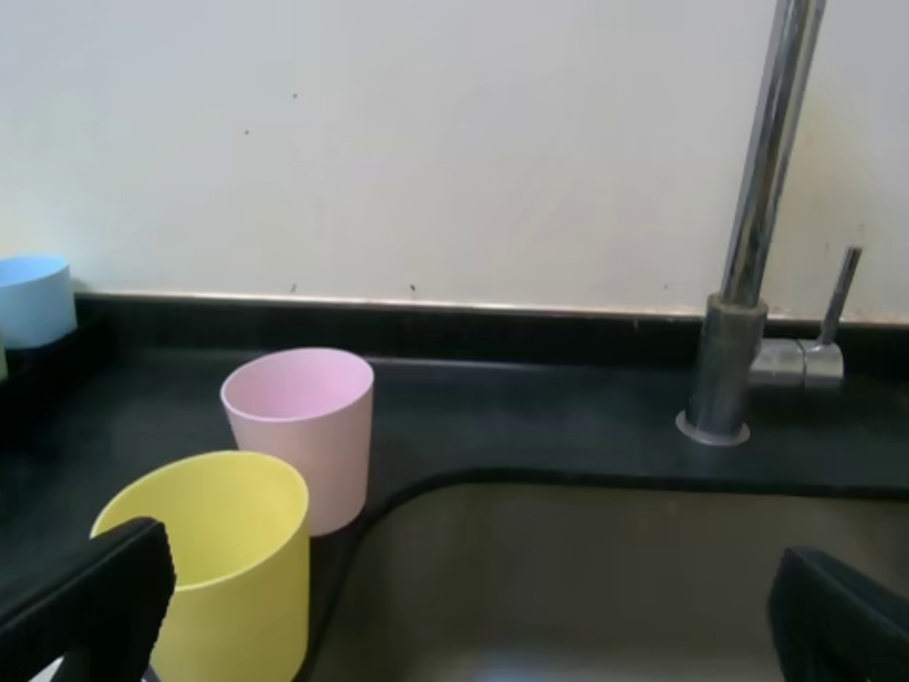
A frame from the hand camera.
Q1. If the image were flipped vertically, which would be further left, the tap at column 758, row 226 or the pink cup at column 302, row 427?
A1. The pink cup

Q2. After turning the printed photo 360 degrees, which side of the pink cup at column 302, row 427 is the tap at column 758, row 226 on, left or right?
A2. Right

Q3. With y measured upward from the image's bottom edge, is the y of the tap at column 758, row 226 less than the y of the pink cup at column 302, row 427?
A3. No

